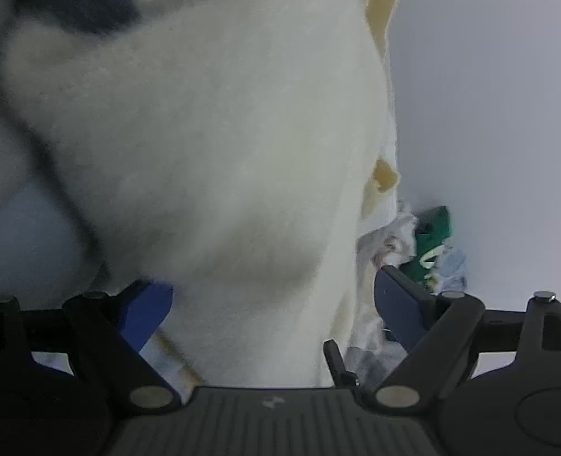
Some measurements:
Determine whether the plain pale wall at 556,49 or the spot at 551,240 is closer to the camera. the plain pale wall at 556,49
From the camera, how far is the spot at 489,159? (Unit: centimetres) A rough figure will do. 125 cm
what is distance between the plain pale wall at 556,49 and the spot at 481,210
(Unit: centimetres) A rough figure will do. 64 cm
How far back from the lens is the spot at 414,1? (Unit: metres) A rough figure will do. 1.01 m
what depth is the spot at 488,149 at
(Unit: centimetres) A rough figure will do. 123 cm
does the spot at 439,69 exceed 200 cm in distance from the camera no
